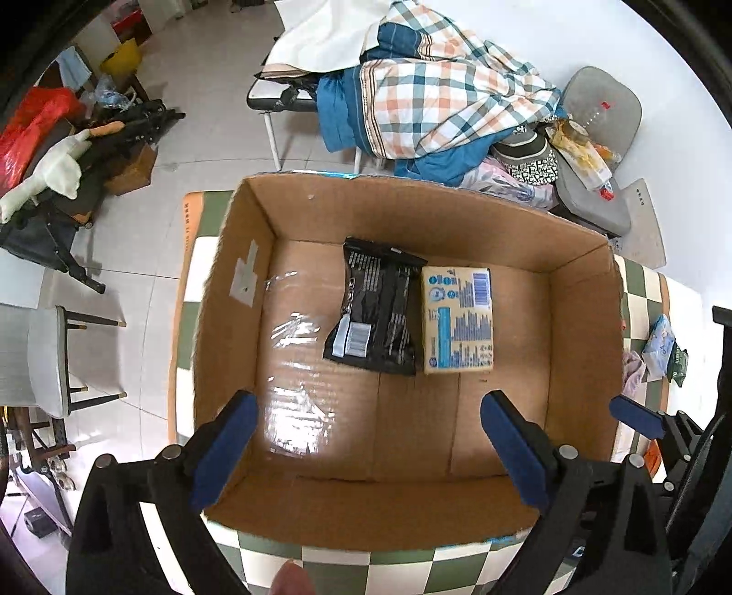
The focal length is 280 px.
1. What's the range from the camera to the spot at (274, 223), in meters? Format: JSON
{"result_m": 0.234}
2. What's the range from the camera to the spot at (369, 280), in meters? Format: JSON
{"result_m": 0.244}
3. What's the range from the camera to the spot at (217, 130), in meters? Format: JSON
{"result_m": 1.058}
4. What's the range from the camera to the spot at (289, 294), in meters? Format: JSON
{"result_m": 0.259}
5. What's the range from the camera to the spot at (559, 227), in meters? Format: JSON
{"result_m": 0.191}
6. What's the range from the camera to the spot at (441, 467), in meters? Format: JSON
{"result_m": 0.245}
